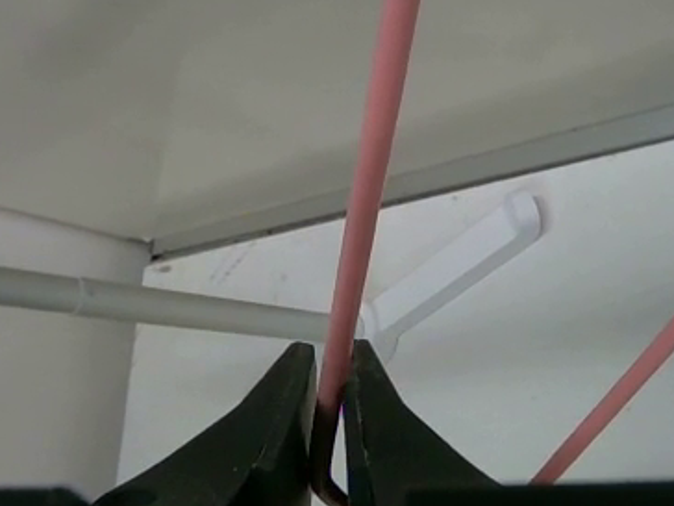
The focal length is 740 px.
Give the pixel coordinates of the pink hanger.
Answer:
(391,89)

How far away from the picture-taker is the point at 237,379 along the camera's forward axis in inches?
28.93

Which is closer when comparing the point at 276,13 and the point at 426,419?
the point at 276,13

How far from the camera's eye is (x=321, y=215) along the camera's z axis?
69.2 cm

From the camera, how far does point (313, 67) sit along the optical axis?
460 millimetres

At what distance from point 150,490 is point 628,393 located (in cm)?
39.4

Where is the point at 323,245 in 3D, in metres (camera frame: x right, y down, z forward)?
(-0.012, -0.007, 0.677)

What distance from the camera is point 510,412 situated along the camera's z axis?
1.598ft

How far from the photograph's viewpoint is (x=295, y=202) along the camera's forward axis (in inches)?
28.64

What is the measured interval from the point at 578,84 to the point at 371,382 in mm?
376

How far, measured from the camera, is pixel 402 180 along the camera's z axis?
0.621 m

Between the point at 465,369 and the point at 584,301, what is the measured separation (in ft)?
0.338

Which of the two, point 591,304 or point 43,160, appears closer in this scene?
point 591,304

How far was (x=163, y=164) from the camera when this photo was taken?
665 millimetres

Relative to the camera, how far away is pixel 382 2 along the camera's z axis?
1.248 ft

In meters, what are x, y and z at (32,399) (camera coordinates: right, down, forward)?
(-0.373, 0.180, 0.903)

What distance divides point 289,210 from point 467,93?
29.8 cm

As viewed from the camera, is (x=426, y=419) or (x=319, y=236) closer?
(x=426, y=419)
